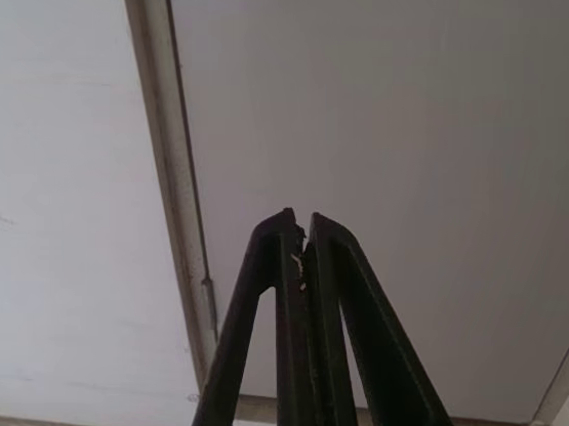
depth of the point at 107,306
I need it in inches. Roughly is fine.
About 36in from the camera.

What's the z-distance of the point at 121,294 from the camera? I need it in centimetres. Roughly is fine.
Estimated at 90cm.

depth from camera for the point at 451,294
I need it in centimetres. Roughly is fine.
Somewhere near 88cm.

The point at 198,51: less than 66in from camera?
Yes

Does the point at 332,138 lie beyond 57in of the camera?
No

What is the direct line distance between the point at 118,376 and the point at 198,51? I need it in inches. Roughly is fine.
Roughly 23in.

